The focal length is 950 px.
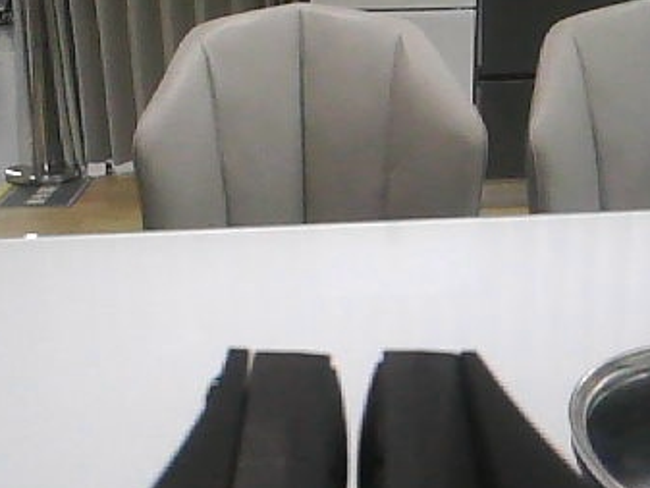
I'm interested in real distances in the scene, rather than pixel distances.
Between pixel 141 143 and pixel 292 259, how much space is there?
39.7cm

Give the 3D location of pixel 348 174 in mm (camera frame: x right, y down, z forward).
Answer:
(31, -94, 1274)

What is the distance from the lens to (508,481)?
8.8cm

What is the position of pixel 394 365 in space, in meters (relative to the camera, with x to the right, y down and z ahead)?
(0.008, 0.014, 0.114)

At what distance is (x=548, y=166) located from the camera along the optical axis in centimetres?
118.6

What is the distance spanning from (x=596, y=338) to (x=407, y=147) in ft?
2.02

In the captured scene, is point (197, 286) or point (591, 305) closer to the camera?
point (591, 305)

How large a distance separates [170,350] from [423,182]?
63.5cm

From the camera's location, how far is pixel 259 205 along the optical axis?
1262 mm

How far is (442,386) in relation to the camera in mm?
110

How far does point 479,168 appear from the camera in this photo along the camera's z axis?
3.948ft

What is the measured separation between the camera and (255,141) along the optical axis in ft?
4.10

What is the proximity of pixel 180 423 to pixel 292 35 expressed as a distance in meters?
0.81

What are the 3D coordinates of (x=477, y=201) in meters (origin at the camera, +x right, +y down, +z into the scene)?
(0.195, -0.054, 1.212)

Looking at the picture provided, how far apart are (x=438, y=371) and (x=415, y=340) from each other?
556 mm

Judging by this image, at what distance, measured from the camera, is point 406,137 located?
1239 millimetres

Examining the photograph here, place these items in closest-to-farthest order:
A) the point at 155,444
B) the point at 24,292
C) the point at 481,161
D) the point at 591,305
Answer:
the point at 155,444 < the point at 591,305 < the point at 24,292 < the point at 481,161

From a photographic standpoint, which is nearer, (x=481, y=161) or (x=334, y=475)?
(x=334, y=475)

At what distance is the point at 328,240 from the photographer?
878mm

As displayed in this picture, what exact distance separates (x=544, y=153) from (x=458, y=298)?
50.3cm

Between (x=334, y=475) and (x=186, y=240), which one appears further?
(x=186, y=240)

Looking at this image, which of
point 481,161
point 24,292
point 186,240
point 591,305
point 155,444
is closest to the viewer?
point 155,444

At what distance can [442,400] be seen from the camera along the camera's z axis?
0.11 meters
